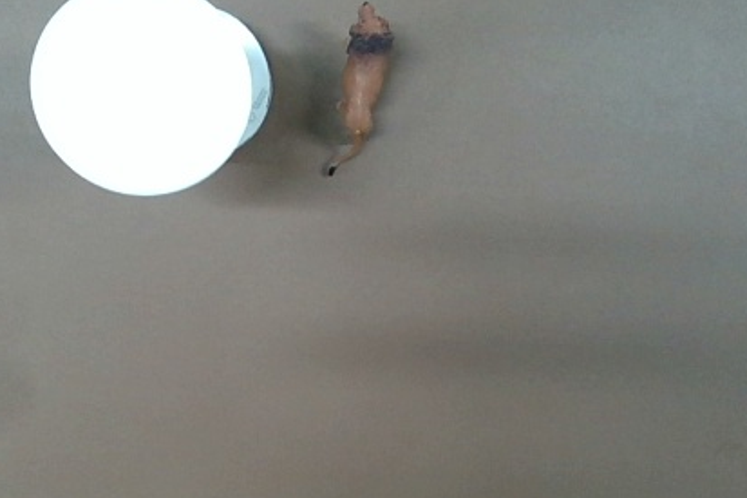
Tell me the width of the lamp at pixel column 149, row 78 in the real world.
114 mm.
